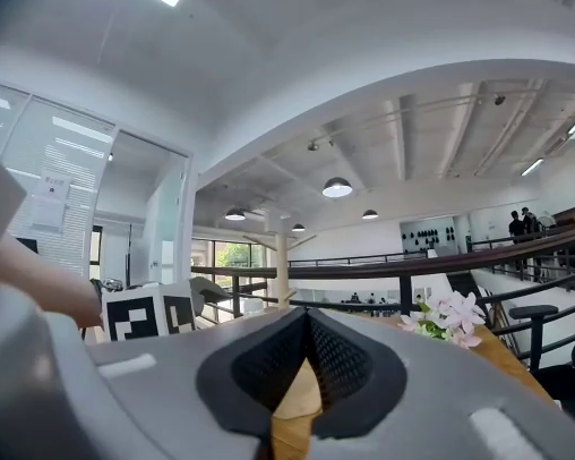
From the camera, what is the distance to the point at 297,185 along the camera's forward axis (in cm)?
561.0

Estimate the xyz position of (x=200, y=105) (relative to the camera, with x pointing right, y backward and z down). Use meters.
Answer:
(-1.331, -2.081, -1.815)

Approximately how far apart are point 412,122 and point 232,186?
5.089 metres

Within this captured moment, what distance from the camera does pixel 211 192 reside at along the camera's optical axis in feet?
17.385

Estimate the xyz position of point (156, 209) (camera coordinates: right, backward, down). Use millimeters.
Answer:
(-1492, -1712, -226)

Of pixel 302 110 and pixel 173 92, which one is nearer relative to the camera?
pixel 302 110

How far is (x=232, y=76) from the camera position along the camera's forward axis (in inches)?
77.20

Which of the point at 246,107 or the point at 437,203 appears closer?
the point at 246,107

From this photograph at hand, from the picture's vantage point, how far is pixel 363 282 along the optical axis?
6423 mm

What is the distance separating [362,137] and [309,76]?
2.885 metres

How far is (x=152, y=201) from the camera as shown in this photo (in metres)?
1.677

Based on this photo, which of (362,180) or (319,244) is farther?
(319,244)

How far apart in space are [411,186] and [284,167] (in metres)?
4.928

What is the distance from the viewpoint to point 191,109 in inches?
77.80

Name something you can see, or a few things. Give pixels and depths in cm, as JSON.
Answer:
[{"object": "flowers", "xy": [449, 316], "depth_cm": 23.1}]

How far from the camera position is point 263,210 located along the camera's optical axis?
207.26 inches

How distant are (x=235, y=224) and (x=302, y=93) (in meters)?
5.312

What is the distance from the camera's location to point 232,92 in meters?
2.073
